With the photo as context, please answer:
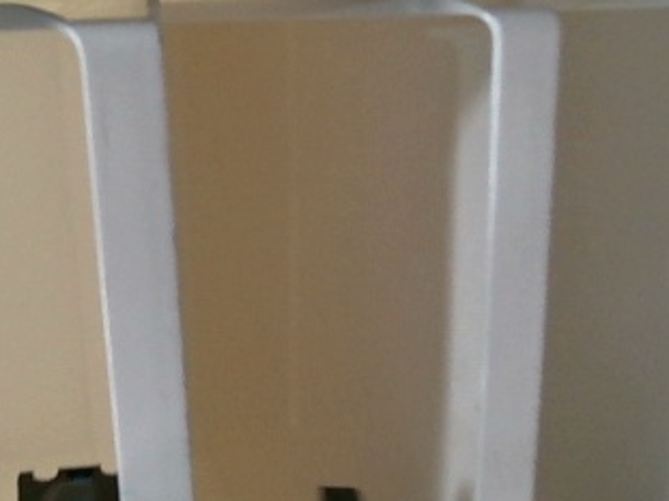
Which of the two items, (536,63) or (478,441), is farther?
(478,441)

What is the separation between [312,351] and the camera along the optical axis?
193 mm

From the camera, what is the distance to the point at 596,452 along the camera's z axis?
0.224 m

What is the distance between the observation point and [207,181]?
177 mm

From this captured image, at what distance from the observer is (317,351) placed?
0.631 ft

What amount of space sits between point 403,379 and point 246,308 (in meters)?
0.038

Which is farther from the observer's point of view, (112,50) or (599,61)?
(599,61)

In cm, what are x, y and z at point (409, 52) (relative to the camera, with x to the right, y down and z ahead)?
(1.4, -3.7, 15.8)

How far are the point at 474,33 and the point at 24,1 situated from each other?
0.073 m

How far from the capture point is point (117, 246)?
4.73 inches

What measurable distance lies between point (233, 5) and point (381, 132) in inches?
2.21

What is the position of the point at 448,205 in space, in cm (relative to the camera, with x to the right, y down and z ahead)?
(2.1, -0.9, 16.3)

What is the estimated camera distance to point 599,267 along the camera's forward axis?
0.206 meters

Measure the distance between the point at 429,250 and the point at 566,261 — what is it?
47mm

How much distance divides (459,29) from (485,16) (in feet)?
0.035

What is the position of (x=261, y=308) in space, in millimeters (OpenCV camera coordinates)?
(-17, 13, 190)

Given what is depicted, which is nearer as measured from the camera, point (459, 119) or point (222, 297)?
point (459, 119)

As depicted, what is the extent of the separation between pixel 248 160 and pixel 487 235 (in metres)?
0.055

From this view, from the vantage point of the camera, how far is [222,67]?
0.168 metres

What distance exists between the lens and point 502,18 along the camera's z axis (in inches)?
5.29

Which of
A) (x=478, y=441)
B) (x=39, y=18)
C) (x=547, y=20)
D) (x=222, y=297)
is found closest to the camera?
(x=39, y=18)

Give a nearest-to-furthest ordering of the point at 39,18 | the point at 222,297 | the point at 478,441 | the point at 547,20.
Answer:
the point at 39,18 → the point at 547,20 → the point at 478,441 → the point at 222,297

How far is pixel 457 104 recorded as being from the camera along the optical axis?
15.3 centimetres
